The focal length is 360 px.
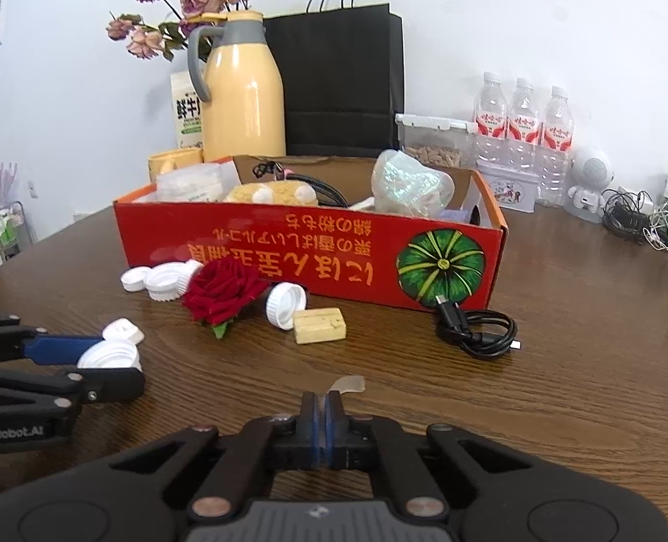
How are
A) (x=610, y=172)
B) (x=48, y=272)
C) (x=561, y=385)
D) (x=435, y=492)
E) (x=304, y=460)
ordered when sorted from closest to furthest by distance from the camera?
(x=435, y=492) → (x=304, y=460) → (x=561, y=385) → (x=48, y=272) → (x=610, y=172)

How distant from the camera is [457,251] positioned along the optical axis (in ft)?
0.734

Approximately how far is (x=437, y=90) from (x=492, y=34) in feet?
0.545

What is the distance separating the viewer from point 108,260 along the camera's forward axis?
13.67 inches

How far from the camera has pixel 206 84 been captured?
0.469m

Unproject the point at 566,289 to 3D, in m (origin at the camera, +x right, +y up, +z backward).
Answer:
(0.220, -0.011, -0.292)

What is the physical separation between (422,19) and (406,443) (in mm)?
722

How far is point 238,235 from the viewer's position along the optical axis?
264mm

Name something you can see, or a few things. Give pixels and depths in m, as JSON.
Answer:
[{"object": "translucent plastic strip", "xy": [349, 383], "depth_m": 0.191}]

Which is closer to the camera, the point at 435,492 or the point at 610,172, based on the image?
the point at 435,492

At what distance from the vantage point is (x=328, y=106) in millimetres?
591

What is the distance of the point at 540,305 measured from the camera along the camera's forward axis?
0.267 meters

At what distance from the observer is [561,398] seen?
6.86 inches

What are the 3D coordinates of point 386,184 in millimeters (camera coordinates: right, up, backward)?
(39, 65, -263)

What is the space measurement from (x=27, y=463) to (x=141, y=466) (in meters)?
0.146

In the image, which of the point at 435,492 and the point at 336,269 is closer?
the point at 435,492

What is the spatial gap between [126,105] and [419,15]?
826mm

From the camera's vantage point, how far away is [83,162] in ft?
3.364
